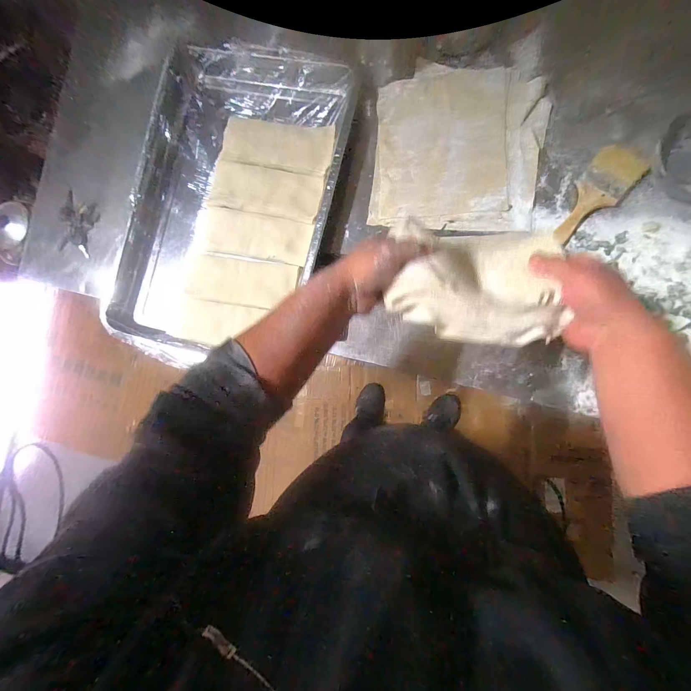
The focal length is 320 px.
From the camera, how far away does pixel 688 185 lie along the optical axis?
513 mm

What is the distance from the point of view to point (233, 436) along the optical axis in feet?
0.980

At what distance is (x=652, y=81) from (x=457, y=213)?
0.358 meters

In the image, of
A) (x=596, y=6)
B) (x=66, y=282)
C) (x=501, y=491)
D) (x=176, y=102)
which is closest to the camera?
(x=501, y=491)

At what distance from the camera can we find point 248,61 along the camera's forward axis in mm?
610

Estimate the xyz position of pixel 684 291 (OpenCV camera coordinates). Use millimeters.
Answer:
(540, -85, 508)

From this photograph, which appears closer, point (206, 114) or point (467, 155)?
point (467, 155)

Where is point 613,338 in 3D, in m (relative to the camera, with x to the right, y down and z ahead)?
(0.262, -0.007, 0.312)

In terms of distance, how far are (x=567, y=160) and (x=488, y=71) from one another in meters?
0.224

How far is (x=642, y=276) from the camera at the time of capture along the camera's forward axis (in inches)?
20.55

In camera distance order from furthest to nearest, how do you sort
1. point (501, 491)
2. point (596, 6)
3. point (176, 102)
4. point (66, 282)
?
point (66, 282) > point (176, 102) > point (596, 6) > point (501, 491)

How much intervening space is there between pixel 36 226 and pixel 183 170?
0.412 m

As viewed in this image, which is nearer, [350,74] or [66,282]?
[350,74]

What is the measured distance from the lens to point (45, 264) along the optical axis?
738 millimetres

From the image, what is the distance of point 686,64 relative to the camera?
48.9 cm

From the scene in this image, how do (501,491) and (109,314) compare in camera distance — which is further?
(109,314)

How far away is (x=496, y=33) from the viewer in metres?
0.580

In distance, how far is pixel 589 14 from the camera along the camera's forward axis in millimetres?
529

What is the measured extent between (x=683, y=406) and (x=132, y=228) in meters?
0.858

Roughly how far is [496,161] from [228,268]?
1.769 feet

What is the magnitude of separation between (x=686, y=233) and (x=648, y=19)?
33.7cm

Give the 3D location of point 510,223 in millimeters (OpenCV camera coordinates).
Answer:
(291, -216, 562)

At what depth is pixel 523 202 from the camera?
1.843 ft
